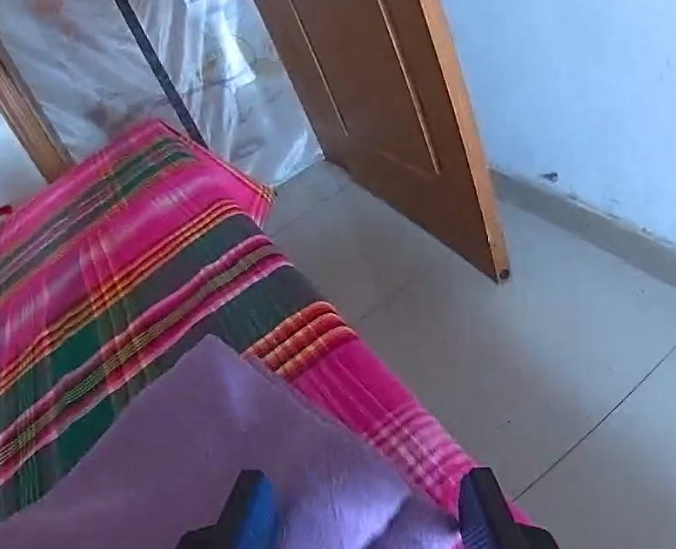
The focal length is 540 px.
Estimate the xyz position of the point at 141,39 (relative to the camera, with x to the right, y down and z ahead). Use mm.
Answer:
(-640, -780, 1544)

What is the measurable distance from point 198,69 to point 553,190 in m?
1.200

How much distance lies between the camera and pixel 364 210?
5.255 ft

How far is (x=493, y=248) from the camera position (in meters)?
1.117

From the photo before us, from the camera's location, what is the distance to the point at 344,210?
1649 millimetres

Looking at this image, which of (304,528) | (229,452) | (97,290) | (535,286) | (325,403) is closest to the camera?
(304,528)

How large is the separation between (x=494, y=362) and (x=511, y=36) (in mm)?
691

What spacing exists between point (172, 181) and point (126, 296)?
0.136 meters

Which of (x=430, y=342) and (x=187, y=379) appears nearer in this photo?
(x=187, y=379)

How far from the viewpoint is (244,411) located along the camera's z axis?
15.5 cm

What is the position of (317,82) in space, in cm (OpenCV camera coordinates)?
(-6.5, -58.5, 154.9)

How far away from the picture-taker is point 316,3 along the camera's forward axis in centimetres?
119.6

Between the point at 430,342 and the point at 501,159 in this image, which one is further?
the point at 501,159

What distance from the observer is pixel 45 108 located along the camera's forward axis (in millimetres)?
1454

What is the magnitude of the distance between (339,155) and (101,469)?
1.692 meters

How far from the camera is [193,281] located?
26.3 centimetres

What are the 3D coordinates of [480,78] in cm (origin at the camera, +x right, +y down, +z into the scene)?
(33.8, -48.6, 121.2)

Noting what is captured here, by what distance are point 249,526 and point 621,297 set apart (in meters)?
1.073

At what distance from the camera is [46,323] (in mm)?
303

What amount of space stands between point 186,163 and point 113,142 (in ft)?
0.884

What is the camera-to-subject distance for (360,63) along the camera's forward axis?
3.893ft

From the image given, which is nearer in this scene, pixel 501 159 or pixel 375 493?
pixel 375 493

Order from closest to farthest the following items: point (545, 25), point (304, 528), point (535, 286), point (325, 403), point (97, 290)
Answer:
point (304, 528)
point (325, 403)
point (97, 290)
point (545, 25)
point (535, 286)
